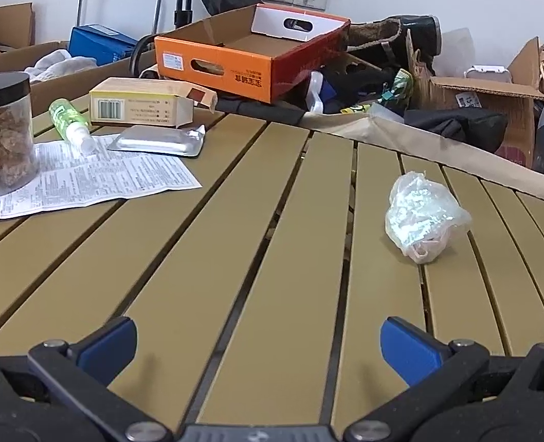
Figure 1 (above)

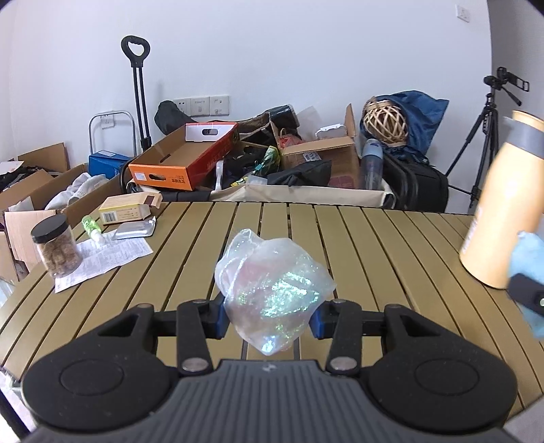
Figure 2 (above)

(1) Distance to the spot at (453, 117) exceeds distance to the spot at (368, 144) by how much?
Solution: 20 cm.
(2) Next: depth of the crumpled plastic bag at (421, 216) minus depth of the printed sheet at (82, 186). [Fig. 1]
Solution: -4 cm.
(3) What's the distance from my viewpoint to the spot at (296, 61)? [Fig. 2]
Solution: 91 cm.
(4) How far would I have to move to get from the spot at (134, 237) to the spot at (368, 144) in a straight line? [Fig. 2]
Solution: 72 cm.
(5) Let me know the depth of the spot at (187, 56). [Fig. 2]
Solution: 89 cm.
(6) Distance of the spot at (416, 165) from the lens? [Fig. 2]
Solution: 82 cm.
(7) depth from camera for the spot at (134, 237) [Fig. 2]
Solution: 48 cm.
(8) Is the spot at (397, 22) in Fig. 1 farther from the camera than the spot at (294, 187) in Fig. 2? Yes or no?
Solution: Yes.
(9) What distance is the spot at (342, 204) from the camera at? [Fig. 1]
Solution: 35 cm.
